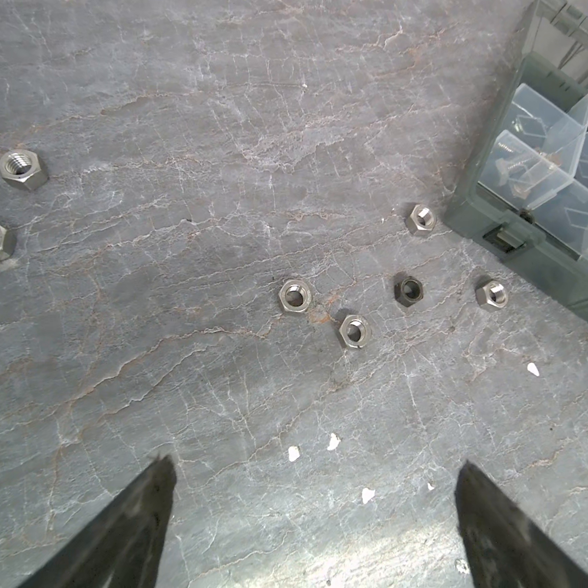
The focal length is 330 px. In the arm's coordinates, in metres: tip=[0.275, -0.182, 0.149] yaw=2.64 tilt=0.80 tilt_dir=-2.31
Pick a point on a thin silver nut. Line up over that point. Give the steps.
Thin silver nut: pixel (295, 295)
Going straight down, the gripper lands at: (263, 433)
Offset right in the picture ~ 0.021 m
Offset up in the picture ~ 0.095 m
Picture right, in the arm's axes = (cos(yaw), sin(yaw)) = (cos(2.64), sin(2.64)) = (-0.877, 0.481)
Picture up, in the arm's axes = (-sin(yaw), cos(yaw)) = (-0.481, -0.877)
Move = offset right * picture right + offset up * picture up = 0.021 * (-0.877, 0.481) + 0.095 * (-0.481, -0.877) = (-0.064, -0.073) m
New position = tip + move = (0.275, -0.182) + (-0.064, -0.073) = (0.211, -0.255) m
Distance to move = sqrt((-0.064)**2 + (-0.073)**2) = 0.097 m
Already lined up (within 0.02 m)? 0.097 >= 0.02, so no
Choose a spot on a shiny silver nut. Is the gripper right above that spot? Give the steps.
Shiny silver nut: pixel (423, 219)
Going straight down, the gripper lands at: (263, 433)
Offset right in the picture ~ 0.139 m
Offset up in the picture ~ 0.170 m
Picture right, in the arm's axes = (cos(yaw), sin(yaw)) = (cos(2.64), sin(2.64)) = (-0.877, 0.481)
Picture up, in the arm's axes = (-sin(yaw), cos(yaw)) = (-0.481, -0.877)
Move = offset right * picture right + offset up * picture up = 0.139 * (-0.877, 0.481) + 0.170 * (-0.481, -0.877) = (-0.204, -0.082) m
New position = tip + move = (0.275, -0.182) + (-0.204, -0.082) = (0.071, -0.264) m
Distance to move = sqrt((-0.204)**2 + (-0.082)**2) = 0.220 m
Lined up (within 0.02 m)? 0.220 >= 0.02, so no
